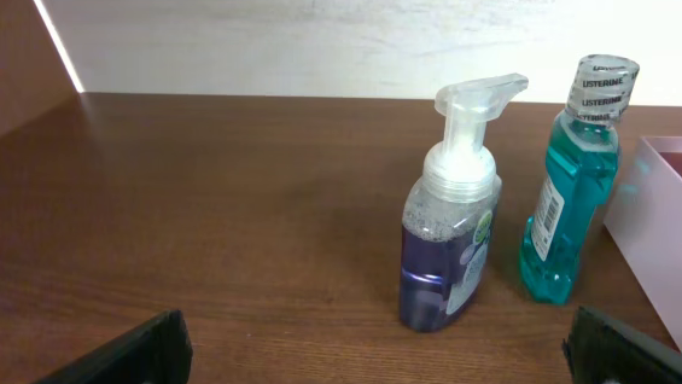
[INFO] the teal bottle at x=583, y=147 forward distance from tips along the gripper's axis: 0.149 m
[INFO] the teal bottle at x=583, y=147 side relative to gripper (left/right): right
